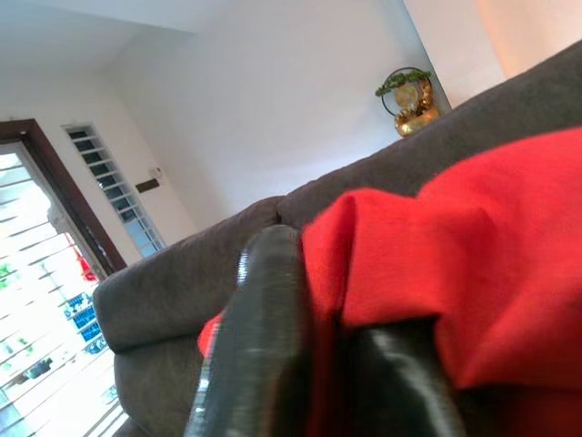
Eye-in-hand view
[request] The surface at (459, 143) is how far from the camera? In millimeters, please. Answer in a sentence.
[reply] The distance from the camera to the surface at (459, 143) is 542 mm.
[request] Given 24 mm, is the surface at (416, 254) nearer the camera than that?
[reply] nope
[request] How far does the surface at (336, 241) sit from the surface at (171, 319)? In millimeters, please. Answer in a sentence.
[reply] Taking depth into account, the surface at (171, 319) and the surface at (336, 241) are 881 mm apart.
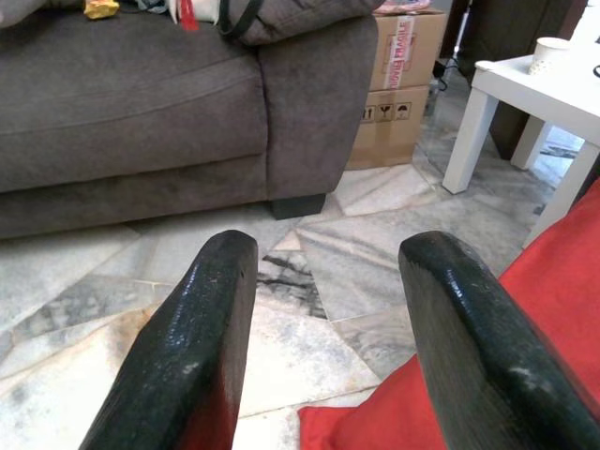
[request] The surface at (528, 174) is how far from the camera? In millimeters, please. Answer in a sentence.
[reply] The distance from the camera to the surface at (528, 174) is 1081 mm.
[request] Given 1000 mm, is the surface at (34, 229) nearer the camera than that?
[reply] yep
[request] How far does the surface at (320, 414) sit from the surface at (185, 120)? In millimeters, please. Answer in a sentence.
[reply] Taking depth into account, the surface at (185, 120) and the surface at (320, 414) are 531 mm apart.
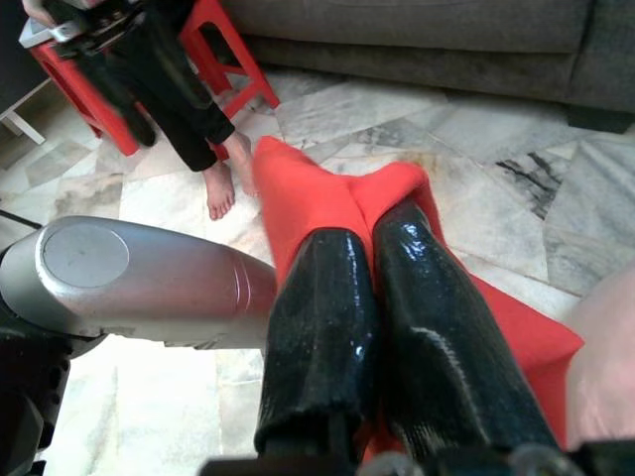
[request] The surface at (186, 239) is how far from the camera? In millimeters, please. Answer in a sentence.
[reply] The distance from the camera to the surface at (186, 239) is 324 mm.
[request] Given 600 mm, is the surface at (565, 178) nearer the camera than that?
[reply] nope
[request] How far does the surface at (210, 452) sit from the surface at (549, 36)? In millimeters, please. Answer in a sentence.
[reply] Taking depth into account, the surface at (549, 36) and the surface at (210, 452) are 1125 mm apart.
